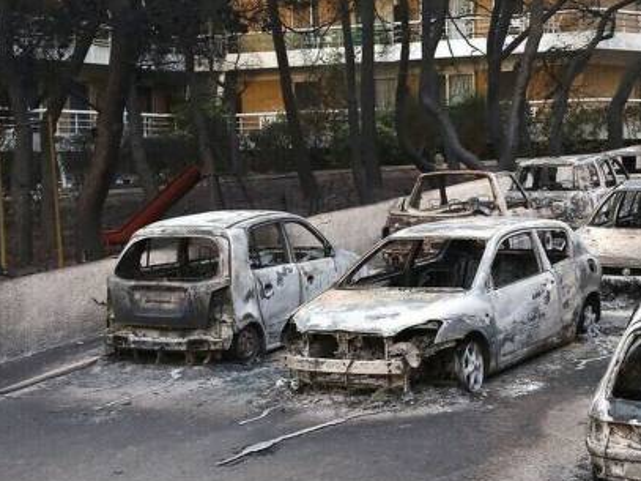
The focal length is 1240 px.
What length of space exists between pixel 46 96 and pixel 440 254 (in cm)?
1570

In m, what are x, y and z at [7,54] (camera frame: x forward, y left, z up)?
(20.81, 5.19, 3.08)

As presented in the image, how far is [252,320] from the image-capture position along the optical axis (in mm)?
12636

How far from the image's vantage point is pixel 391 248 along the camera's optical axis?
12152mm

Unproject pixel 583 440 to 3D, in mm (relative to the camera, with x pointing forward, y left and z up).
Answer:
(9169, -1967, -1497)

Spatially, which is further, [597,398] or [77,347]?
[77,347]

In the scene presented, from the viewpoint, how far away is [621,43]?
46.5m

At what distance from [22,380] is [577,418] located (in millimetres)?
5690

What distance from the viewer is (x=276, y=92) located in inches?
1988

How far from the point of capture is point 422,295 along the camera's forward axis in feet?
36.1

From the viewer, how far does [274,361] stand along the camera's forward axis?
12.6 meters

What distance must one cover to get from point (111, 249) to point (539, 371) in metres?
12.7

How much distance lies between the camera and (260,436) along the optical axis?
386 inches

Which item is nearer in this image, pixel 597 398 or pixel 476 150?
pixel 597 398

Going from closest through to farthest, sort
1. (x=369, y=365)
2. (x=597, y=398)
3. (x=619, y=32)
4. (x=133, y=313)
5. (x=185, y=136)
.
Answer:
(x=597, y=398), (x=369, y=365), (x=133, y=313), (x=185, y=136), (x=619, y=32)

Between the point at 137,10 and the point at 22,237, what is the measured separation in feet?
13.3

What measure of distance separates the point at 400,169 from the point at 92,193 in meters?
18.5

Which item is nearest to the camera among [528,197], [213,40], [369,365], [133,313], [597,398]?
[597,398]

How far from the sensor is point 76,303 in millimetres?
14725

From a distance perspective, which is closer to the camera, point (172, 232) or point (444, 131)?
point (172, 232)

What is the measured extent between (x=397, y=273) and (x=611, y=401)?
199 inches

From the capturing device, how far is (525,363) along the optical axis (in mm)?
11821

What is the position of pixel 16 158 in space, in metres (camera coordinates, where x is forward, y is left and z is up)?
(20.65, 5.00, 1.35)
